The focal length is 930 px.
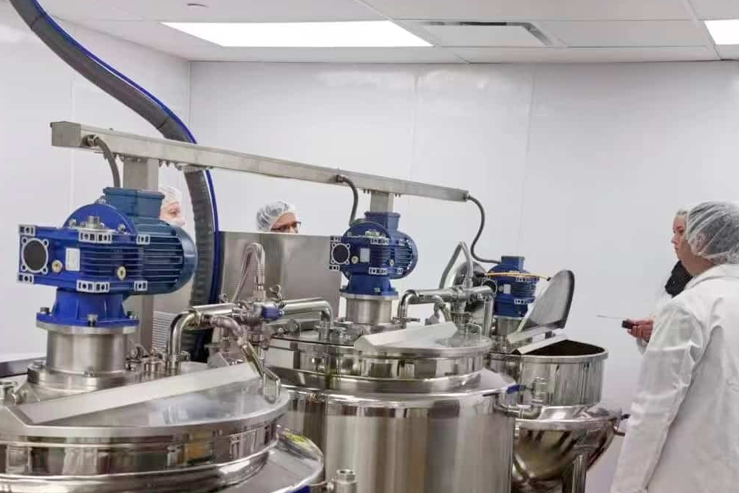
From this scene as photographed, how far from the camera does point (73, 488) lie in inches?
46.8

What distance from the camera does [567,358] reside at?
3027 millimetres

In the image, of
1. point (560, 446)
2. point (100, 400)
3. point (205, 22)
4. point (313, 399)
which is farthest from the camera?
point (205, 22)

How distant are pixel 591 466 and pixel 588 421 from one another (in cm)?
73

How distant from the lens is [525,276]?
10.7 ft

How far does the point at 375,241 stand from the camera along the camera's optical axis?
2365 mm

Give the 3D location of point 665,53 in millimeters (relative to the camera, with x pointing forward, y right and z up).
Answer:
(3844, 1214, 789)

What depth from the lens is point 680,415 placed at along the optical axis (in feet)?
7.50

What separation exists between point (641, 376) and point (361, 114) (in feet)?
8.46

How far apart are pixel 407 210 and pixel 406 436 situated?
97.1 inches

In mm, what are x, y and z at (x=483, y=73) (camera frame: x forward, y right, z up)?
(4349, 530, 800)

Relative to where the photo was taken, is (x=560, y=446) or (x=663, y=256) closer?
(x=560, y=446)

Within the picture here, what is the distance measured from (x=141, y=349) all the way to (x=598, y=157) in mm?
2971

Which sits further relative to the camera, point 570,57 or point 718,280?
point 570,57

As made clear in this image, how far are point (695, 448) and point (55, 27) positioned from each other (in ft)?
5.78

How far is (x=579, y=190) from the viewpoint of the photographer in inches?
166

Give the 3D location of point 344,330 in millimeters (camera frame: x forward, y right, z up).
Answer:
(2297, -61, -210)

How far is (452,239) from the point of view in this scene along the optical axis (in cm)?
444

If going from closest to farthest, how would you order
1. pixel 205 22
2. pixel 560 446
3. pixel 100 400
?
pixel 100 400, pixel 560 446, pixel 205 22

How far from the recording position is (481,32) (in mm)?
3637

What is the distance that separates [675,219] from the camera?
12.8 feet

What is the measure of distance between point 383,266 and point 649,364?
0.71 metres

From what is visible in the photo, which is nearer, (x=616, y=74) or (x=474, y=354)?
(x=474, y=354)
